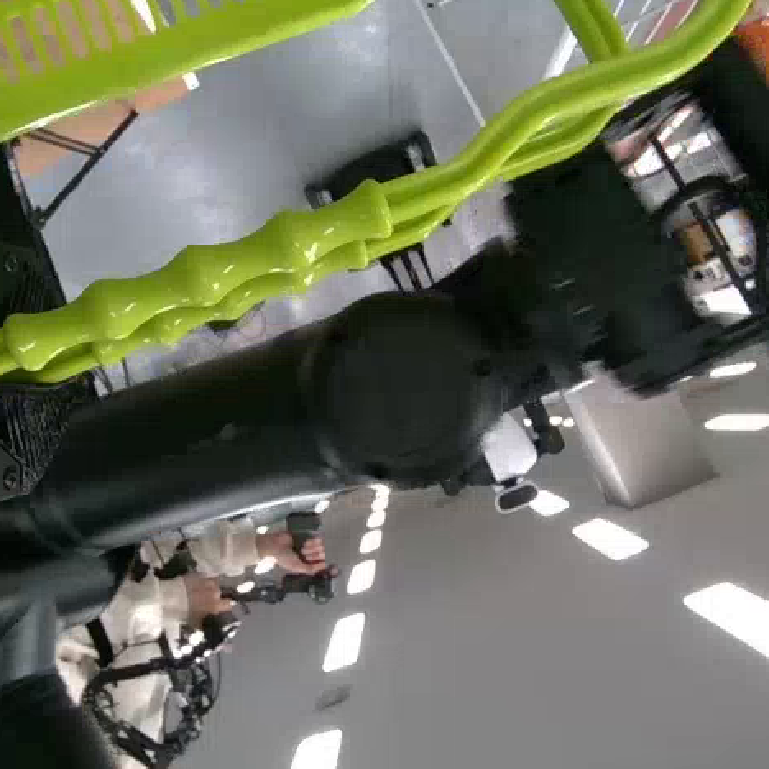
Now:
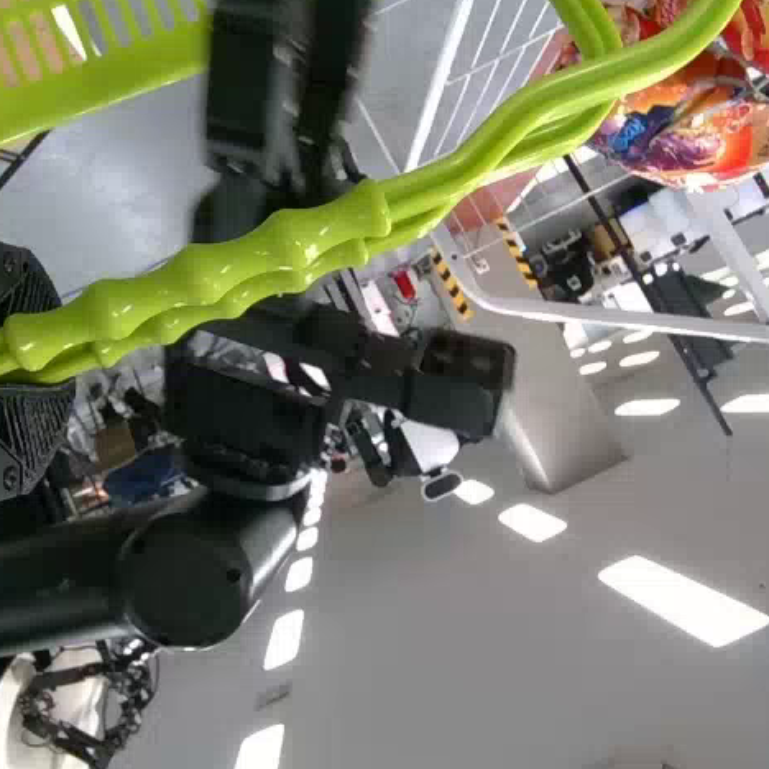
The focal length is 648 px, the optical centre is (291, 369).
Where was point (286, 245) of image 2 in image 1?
moved
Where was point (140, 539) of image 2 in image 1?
moved
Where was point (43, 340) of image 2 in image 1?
moved
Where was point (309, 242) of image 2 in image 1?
moved
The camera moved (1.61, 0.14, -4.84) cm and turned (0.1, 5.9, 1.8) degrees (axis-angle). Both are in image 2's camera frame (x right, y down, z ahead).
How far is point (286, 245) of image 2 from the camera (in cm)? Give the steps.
Match in image 1: it moved, so can't triangulate
Depth ≈ 14.3 cm
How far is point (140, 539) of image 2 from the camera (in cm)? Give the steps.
Match in image 1: it moved, so can't triangulate
Depth ≈ 36.4 cm
